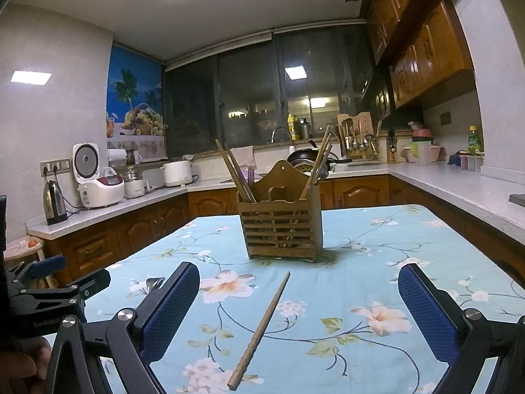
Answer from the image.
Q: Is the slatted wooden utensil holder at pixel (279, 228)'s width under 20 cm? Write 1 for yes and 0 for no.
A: 1
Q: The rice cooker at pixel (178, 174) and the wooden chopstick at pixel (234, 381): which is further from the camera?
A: When the rice cooker at pixel (178, 174) and the wooden chopstick at pixel (234, 381) are compared by camera distance, the farther is the rice cooker.
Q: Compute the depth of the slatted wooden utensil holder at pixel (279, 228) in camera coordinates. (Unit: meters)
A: From the lens, the slatted wooden utensil holder at pixel (279, 228) is about 0.425 m away.
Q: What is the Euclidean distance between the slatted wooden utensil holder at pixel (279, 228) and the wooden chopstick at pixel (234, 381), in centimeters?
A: Measured point to point, the slatted wooden utensil holder at pixel (279, 228) and the wooden chopstick at pixel (234, 381) are 28.5 cm apart.
